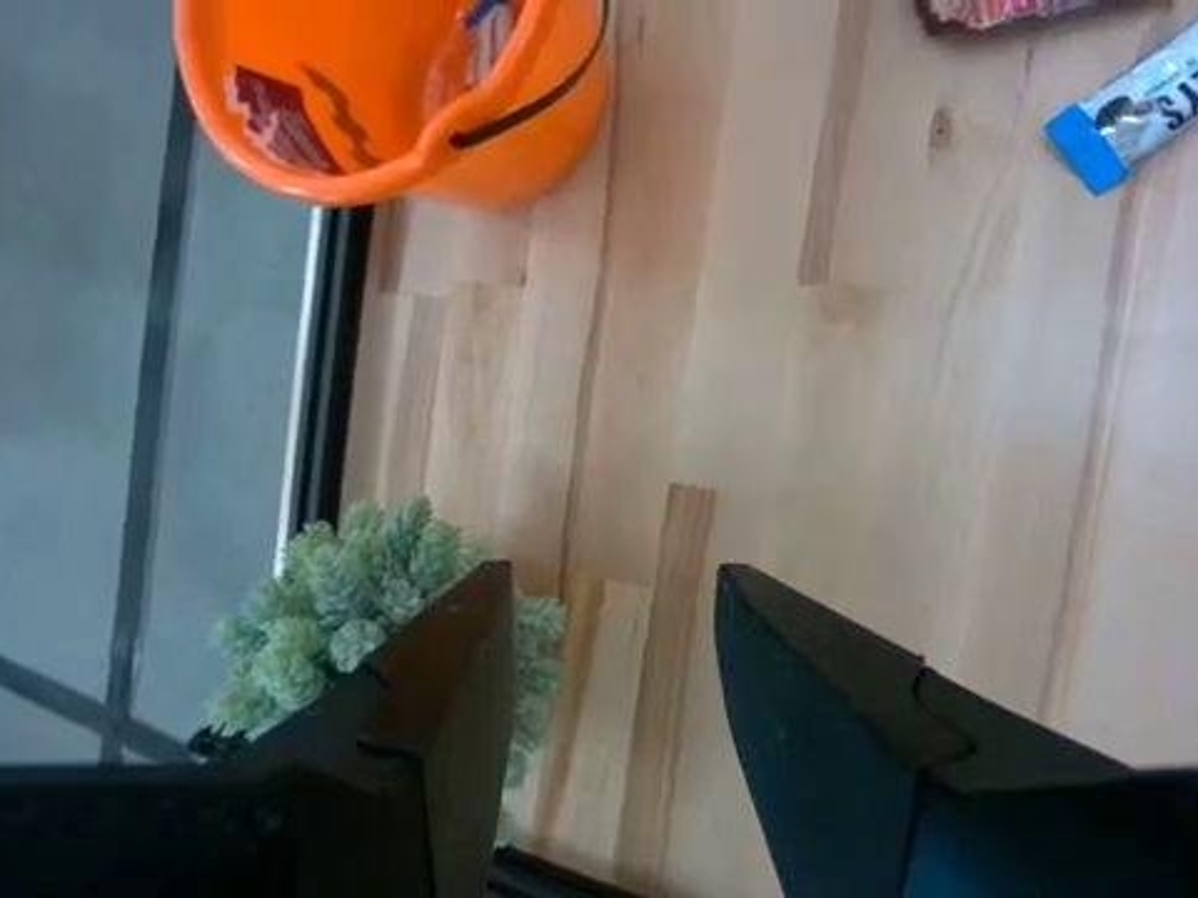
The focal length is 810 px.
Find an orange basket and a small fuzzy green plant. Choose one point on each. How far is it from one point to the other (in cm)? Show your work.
Orange basket: pixel (373, 101), depth ≈ 39.5 cm
Small fuzzy green plant: pixel (373, 569), depth ≈ 32.6 cm
Gap across the image ≈ 22.1 cm
Depth gap = 39.5 - 32.6 = 6.9 cm
Total distance = √(gap across the image² + depth gap²) = √(22.1² + 6.9²) = 23.2 cm
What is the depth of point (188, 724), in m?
1.65
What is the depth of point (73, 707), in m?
1.79
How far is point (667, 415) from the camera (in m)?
0.38
